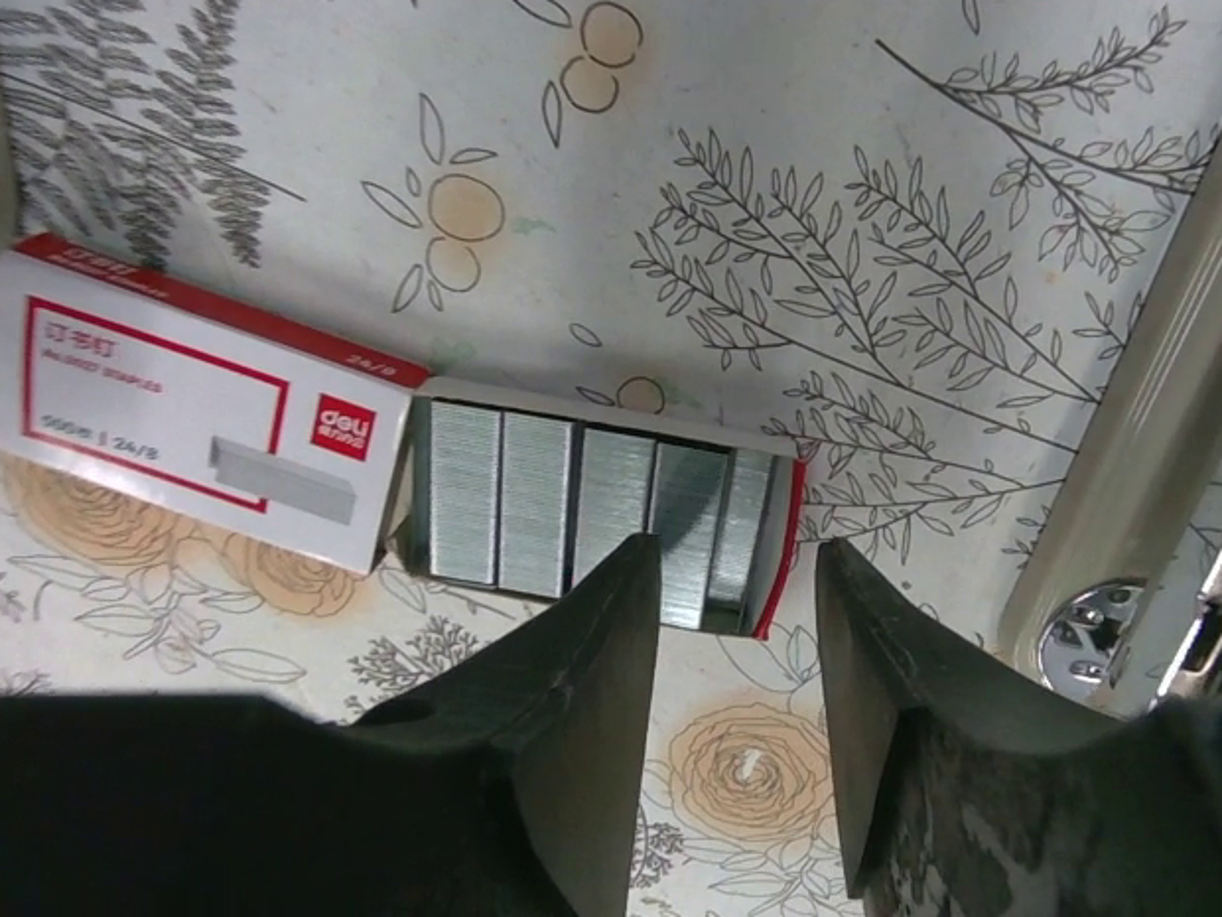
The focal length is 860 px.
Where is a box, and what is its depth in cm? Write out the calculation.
Pixel: (213, 409)
Edge pixels: (154, 501), (225, 298)
Span in pixels = sqrt((225 - 154)^2 + (501 - 298)^2) = 215 px
Real span: about 3.8 cm
Distance = focal length * real span / span in pixels = 860 * 3.8 / 215 = 15.2 cm
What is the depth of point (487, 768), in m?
0.053
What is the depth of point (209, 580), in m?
0.175
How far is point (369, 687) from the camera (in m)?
0.183
